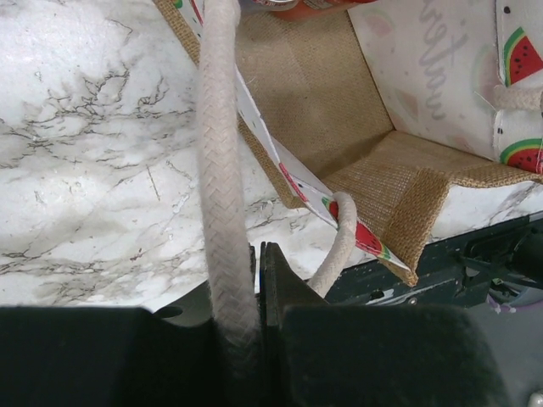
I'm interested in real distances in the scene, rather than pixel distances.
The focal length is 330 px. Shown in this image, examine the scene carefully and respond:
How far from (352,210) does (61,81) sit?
213 mm

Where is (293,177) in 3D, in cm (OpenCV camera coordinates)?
(0.9, -1.5, 16.2)

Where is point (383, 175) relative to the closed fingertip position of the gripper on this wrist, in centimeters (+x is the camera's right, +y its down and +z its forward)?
(8.0, -4.0, 7.4)

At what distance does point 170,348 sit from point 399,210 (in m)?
0.178

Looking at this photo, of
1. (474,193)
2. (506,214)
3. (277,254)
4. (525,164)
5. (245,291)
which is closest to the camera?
(245,291)

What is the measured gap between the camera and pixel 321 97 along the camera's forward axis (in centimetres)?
28.7

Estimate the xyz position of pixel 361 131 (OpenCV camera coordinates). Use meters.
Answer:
(0.081, -0.071, 0.310)

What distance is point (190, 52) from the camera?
23.6 centimetres

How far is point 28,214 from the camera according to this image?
0.817ft

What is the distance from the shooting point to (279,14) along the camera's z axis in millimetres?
244

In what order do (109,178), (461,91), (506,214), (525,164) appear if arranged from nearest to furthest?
1. (525,164)
2. (461,91)
3. (109,178)
4. (506,214)

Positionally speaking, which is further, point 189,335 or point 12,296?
point 12,296

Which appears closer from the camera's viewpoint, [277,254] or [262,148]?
[277,254]

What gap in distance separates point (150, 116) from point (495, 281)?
1.659ft

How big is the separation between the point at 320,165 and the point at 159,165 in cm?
14.2

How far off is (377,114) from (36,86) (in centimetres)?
27.2

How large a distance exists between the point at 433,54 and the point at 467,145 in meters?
0.066

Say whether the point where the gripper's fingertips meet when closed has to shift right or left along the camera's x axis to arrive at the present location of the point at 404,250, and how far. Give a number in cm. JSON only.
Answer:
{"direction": "right", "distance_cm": 7.9}

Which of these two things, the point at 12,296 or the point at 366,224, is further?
the point at 12,296

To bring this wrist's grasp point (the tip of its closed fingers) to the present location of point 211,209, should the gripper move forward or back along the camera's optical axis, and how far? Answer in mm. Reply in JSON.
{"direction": "back", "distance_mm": 83}

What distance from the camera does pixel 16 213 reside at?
246 millimetres

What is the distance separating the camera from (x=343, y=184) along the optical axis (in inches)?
10.13

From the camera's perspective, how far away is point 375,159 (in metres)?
0.248

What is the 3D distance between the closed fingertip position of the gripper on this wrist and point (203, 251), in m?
0.171

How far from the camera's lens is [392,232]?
0.195 m

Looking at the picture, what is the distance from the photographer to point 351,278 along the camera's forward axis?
385 mm

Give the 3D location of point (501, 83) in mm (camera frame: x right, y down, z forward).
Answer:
(132, -72, 191)
